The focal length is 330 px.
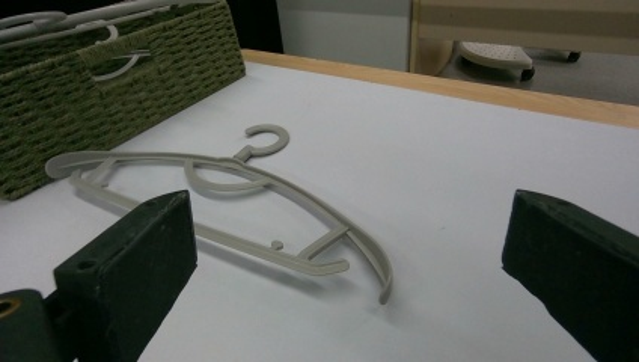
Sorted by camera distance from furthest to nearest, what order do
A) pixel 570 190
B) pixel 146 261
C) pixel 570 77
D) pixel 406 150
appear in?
pixel 570 77 > pixel 406 150 > pixel 570 190 > pixel 146 261

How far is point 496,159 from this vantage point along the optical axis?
1.058ft

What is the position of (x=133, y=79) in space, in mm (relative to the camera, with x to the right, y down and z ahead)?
(-242, -134, 425)

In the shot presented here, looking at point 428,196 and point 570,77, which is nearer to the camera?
point 428,196

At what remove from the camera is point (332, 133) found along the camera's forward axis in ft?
1.29

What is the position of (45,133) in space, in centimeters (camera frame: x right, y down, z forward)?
(-31.0, -5.5, 36.9)

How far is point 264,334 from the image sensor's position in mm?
217

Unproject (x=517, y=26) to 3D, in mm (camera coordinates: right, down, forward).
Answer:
(739, -576, 1201)

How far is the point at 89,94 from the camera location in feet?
1.28

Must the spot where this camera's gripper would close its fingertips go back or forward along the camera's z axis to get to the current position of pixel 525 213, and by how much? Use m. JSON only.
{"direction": "back", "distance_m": 0.031}

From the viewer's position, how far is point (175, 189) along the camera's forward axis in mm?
348

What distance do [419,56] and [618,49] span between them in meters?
0.68

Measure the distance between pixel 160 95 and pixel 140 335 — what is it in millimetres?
459

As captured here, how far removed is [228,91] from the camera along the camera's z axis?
523 millimetres

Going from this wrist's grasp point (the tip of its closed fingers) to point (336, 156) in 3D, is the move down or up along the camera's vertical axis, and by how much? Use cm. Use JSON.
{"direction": "up", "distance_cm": 3.6}

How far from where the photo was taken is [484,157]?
1.073ft

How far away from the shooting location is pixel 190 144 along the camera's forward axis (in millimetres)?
416

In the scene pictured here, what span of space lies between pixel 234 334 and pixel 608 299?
0.21 meters

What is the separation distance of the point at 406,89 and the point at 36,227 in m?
0.46

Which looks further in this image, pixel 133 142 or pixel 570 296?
pixel 133 142

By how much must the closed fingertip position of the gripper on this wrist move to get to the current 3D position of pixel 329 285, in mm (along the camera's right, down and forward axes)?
(-1, 68, 126)

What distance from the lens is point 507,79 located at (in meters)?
1.64

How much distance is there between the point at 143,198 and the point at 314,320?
23.1cm

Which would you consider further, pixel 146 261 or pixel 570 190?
pixel 570 190

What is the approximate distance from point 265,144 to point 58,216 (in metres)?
0.23

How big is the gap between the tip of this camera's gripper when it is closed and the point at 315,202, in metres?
0.18

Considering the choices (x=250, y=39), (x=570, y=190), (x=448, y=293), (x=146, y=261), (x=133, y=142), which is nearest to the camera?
(x=146, y=261)
